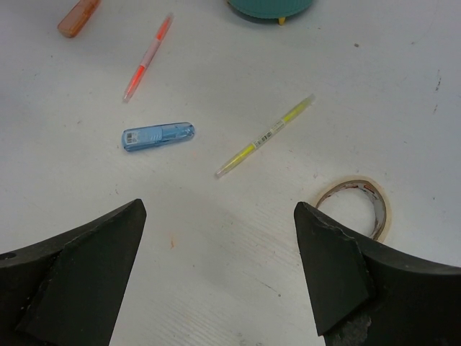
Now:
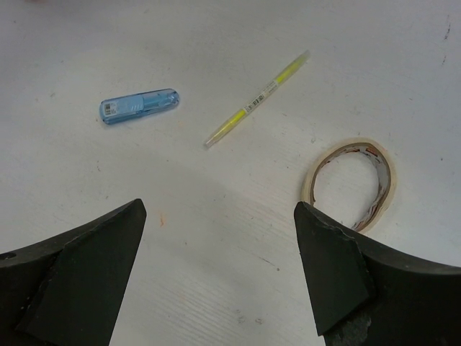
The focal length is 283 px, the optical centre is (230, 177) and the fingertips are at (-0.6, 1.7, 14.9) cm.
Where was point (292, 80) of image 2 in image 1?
[298, 120]
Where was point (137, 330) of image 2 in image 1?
out of view
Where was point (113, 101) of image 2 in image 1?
[134, 130]
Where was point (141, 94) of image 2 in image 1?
[160, 125]
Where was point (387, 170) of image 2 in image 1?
[383, 206]
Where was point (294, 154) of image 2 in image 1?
[298, 187]
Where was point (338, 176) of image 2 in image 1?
[337, 210]
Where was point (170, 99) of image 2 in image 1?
[186, 132]
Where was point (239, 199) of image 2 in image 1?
[245, 226]
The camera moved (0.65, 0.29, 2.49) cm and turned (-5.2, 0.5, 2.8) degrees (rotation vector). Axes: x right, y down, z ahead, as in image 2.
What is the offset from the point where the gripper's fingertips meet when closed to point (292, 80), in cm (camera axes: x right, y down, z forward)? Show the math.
Same point in image 1: (298, 120)
Lens distortion: small
Without the rotation = (298, 120) rotated by (5.2, -0.5, -2.8) degrees = (293, 90)
Shift in y = 90 - 80 = 10 px
Pixels from centre = 90 - 177 = -87 px
Depth = (focal length · move down - pixels from centre · move ahead) / shift = (283 · 0.29 - (-87) · 2.49) / 10 = (82.07 - (-216.63)) / 10 = 298.7 / 10 = 29.9 cm
Right of the camera = (x - centre x) · depth / focal length = (292 - 230) · 29.9 / 283 = 6.6 cm
Down from the camera = (y - centre y) · depth / focal length = (80 - 177) · 29.9 / 283 = -10.2 cm
Offset = (right, down, depth) - fingertips = (6.6, -10.2, 29.9) - (-0.6, 1.7, 14.9) = (7.2, -11.9, 15.0) cm
Between the fingers? no
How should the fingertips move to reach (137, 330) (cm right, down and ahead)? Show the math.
Same point in image 1: out of view, so can't triangulate
Depth by eye ≈ 25.5 cm
Right of the camera ≈ -8.5 cm
Down from the camera ≈ 14.0 cm
Offset = (right, down, depth) - fingertips = (-8.5, 14.0, 25.5) - (-0.6, 1.7, 14.9) = (-7.9, 12.3, 10.6) cm
Between the fingers? no
